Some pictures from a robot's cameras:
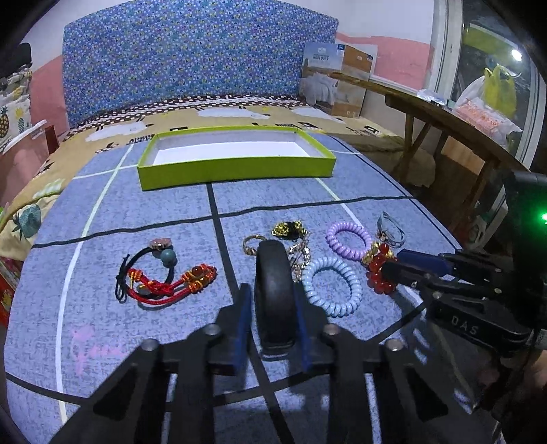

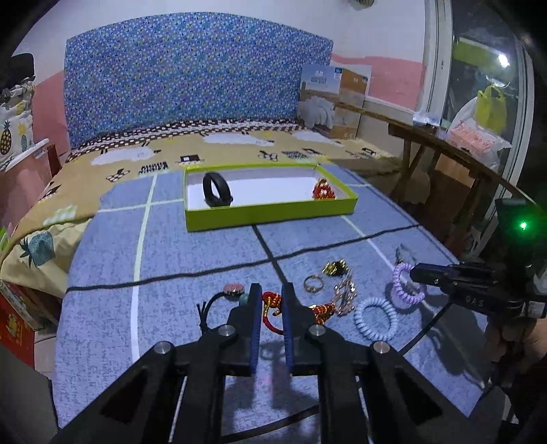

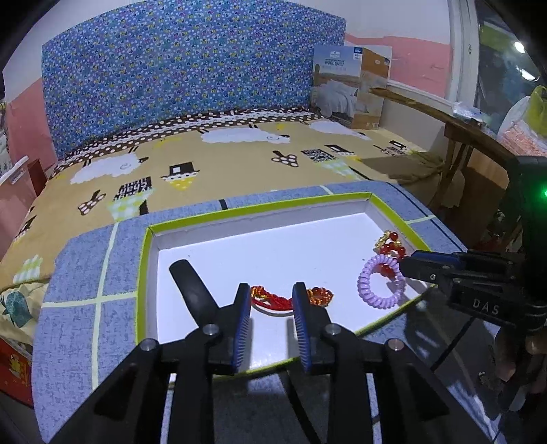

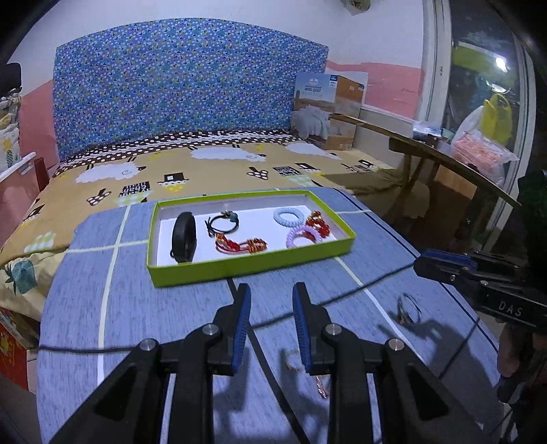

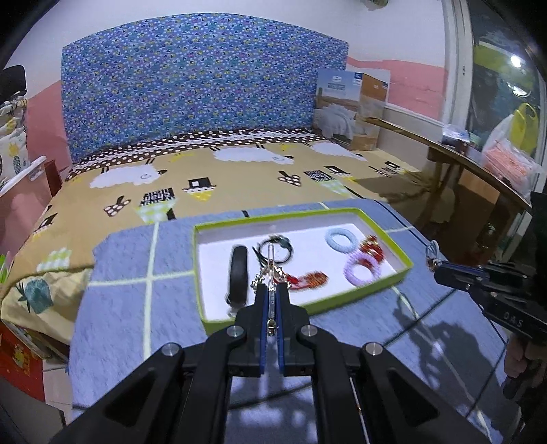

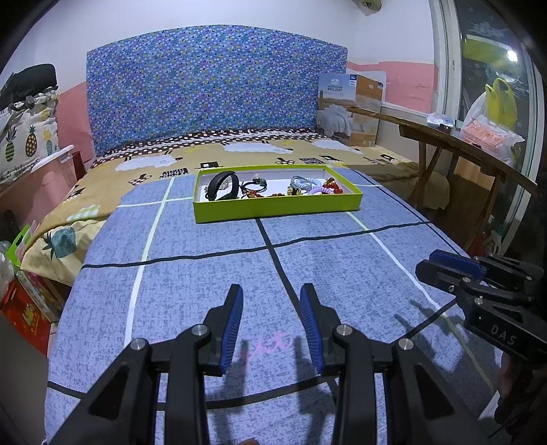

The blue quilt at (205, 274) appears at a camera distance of 21.4 cm.
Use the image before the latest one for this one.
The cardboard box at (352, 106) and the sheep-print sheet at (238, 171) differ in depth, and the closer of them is the sheep-print sheet.
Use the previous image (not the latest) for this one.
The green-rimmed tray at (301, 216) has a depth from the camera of 32.9 cm.
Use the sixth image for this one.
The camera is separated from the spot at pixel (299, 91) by 130.5 cm.
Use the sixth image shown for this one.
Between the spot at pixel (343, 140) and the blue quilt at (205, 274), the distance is 139.1 cm.
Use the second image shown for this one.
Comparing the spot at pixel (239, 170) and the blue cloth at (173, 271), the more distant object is the spot at pixel (239, 170).
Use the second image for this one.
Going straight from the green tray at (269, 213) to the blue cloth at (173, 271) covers 15.0 cm.
